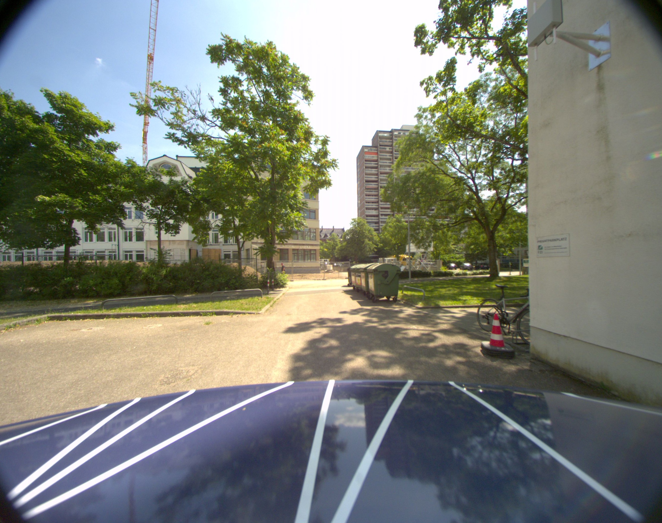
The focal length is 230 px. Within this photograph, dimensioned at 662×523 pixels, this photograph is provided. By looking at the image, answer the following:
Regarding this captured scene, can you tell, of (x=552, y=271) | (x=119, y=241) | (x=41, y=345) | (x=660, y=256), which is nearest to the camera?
(x=660, y=256)

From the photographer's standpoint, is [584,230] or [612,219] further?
[584,230]

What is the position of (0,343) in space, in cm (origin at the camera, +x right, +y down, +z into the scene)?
(-723, 172, 506)

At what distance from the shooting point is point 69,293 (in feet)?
34.9

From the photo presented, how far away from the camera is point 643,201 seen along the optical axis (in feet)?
7.24

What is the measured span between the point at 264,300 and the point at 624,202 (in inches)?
386

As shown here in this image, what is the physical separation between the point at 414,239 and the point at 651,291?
19572 millimetres

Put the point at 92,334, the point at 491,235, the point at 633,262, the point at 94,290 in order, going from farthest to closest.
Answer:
the point at 491,235 → the point at 94,290 → the point at 92,334 → the point at 633,262

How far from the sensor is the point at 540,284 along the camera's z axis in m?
3.21

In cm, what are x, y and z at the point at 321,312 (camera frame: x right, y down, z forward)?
(-36, 159, 762)

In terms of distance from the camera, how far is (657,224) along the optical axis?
2.12 metres

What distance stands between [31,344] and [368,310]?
8.12m

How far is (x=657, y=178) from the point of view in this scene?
6.91 feet

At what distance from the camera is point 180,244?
133 feet

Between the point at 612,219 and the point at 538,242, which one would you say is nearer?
the point at 612,219

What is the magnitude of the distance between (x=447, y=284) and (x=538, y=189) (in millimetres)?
12369

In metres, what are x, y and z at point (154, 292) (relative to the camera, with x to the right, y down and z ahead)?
(-8.66, 1.40, 11.33)

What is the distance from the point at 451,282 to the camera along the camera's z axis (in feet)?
53.5

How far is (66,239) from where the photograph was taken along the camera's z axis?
10.4 meters

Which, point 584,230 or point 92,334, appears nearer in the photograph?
point 584,230

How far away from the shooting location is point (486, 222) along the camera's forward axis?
16.3m

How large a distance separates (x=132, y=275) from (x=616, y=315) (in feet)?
49.4

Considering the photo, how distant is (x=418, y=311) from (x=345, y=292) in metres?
5.92
